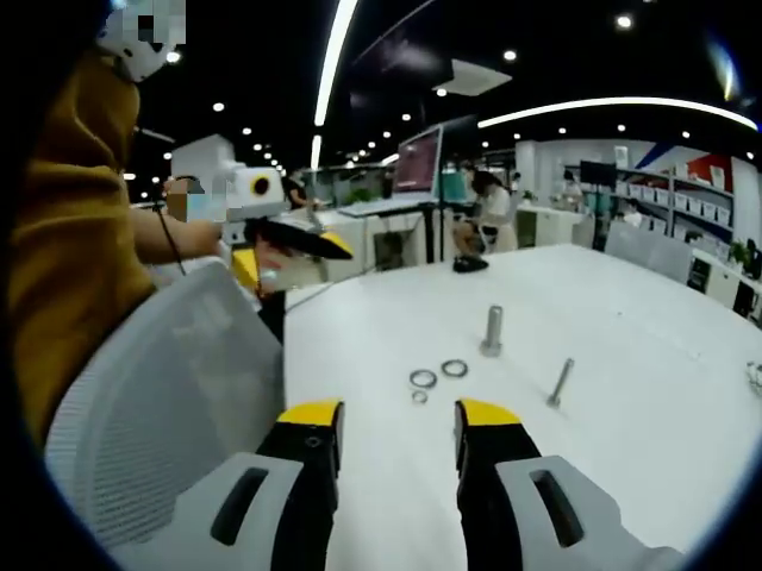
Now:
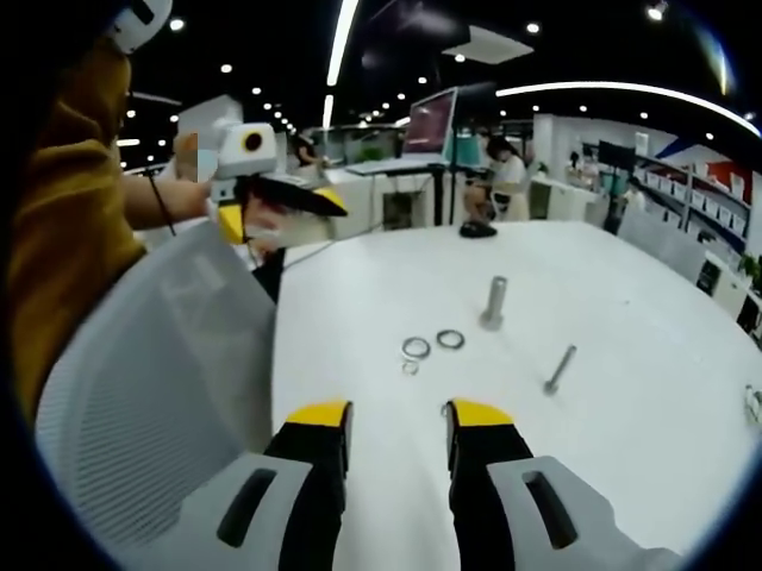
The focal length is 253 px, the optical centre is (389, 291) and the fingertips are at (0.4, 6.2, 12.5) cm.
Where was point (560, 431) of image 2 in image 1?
[566, 438]
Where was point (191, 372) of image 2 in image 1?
[205, 410]
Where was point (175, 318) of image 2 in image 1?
[187, 356]
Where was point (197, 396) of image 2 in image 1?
[211, 434]
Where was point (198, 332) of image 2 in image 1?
[210, 370]
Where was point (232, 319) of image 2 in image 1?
[241, 359]
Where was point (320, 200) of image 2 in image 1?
[325, 243]
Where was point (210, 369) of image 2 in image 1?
[220, 408]
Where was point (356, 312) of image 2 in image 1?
[361, 349]
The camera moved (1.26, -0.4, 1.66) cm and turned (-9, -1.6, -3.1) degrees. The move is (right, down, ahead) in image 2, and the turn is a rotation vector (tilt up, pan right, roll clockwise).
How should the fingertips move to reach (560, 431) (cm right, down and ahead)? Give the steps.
Same point in image 1: (566, 438)
Lens distortion: too large to triangulate
Estimated depth ~ 16.8 cm
Right of the camera ~ 15.9 cm
Down from the camera ~ 13.0 cm
Offset = (right, down, depth) - fingertips = (15.9, 13.0, 16.8) - (0.4, 6.2, 12.5) = (15.5, 6.8, 4.3) cm
Between the fingers? no
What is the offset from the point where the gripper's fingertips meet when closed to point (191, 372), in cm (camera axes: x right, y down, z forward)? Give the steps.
Same point in image 1: (205, 410)
Lens distortion: too large to triangulate
Estimated depth ~ 16.1 cm
Right of the camera ~ -17.2 cm
Down from the camera ~ 7.1 cm
Offset = (right, down, depth) - fingertips = (-17.2, 7.1, 16.1) - (0.4, 6.2, 12.5) = (-17.6, 0.9, 3.6) cm
Between the fingers? no
